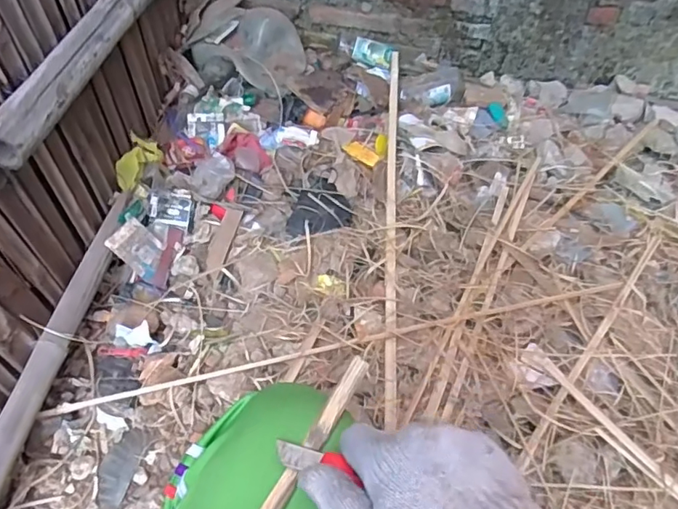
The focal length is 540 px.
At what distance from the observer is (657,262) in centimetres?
103.6

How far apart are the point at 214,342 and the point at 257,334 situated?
8.0 cm

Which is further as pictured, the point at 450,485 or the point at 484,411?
the point at 484,411

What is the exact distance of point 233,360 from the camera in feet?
2.85

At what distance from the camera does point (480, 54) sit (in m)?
1.28

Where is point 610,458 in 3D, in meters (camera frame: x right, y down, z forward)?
(0.397, 0.298, 0.790)

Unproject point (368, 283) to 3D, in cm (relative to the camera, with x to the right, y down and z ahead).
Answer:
(5.2, 5.2, 94.4)

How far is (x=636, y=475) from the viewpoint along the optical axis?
2.524 ft

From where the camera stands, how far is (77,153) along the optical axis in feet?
2.92

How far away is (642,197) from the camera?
3.639 feet

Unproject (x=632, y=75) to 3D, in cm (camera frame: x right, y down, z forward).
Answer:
(70.0, -42.7, 128.9)

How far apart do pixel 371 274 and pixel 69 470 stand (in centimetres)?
55.8

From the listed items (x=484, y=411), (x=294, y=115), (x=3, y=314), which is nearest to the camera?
(x=3, y=314)

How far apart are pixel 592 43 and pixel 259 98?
774mm

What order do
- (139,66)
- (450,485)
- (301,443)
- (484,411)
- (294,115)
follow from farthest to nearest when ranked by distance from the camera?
(294,115) → (139,66) → (484,411) → (301,443) → (450,485)

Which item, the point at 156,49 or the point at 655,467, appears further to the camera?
the point at 156,49

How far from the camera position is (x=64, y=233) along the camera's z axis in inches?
34.54

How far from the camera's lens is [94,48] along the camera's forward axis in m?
0.80

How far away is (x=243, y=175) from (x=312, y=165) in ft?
0.47

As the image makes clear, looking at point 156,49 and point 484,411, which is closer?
point 484,411

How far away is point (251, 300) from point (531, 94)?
834 millimetres

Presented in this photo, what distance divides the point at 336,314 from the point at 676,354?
1.827 feet

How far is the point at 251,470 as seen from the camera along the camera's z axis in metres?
0.38
